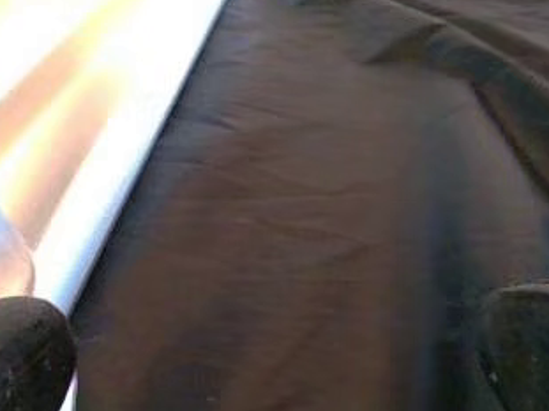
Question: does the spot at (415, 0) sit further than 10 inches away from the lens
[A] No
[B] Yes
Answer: [B]

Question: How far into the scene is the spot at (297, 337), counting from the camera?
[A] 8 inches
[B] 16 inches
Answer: [A]

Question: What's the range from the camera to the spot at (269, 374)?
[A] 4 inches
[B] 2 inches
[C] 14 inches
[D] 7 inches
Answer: [D]

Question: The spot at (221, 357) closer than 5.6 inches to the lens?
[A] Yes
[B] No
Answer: [B]

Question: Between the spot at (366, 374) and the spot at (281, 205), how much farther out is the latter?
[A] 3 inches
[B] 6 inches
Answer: [A]

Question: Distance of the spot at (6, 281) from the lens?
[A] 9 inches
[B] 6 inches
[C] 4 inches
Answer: [C]

